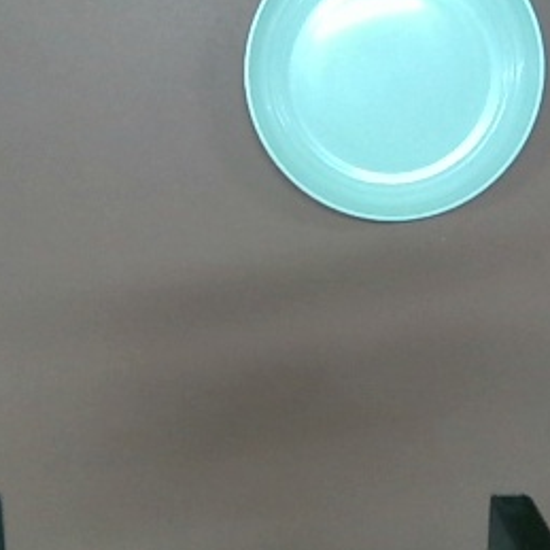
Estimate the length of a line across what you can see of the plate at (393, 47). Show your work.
Actual size ≈ 19.6 cm
Opposite edges: (245, 70), (542, 70)
Size in the image = 542 - 245 = 297 px
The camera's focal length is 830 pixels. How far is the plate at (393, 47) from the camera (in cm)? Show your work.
Depth = focal length · actual size / size in the image = 830 · 19.6 / 297 = 54.8 cm
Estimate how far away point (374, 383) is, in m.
0.596
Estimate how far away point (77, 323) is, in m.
0.589
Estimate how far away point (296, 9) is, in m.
0.549
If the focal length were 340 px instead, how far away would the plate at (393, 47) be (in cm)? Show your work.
Depth = focal length · actual size / size in the image = 340 · 19.6 / 297 = 22.4 cm
